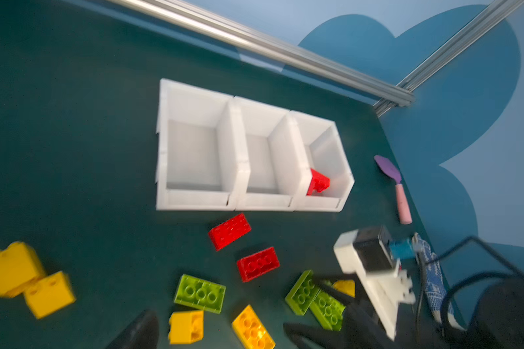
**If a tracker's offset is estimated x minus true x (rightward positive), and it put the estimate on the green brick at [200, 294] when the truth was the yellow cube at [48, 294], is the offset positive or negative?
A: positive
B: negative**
A: positive

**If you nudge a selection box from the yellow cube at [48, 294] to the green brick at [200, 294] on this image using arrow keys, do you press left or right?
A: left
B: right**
B: right

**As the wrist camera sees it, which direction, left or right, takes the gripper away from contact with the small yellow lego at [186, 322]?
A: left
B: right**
B: right

